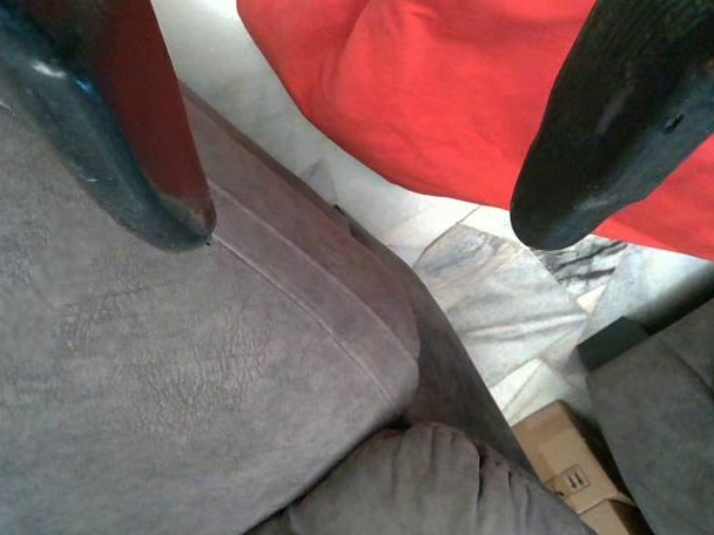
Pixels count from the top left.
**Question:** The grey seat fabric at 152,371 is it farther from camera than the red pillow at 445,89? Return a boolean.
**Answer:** False

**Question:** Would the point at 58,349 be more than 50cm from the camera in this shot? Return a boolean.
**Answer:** False

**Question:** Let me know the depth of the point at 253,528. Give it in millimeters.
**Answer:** About 387mm.

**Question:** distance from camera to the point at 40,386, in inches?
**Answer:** I'd estimate 9.6in.

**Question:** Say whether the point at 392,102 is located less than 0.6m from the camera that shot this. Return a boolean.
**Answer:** True

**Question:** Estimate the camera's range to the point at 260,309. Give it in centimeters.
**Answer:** 29.5cm or so.

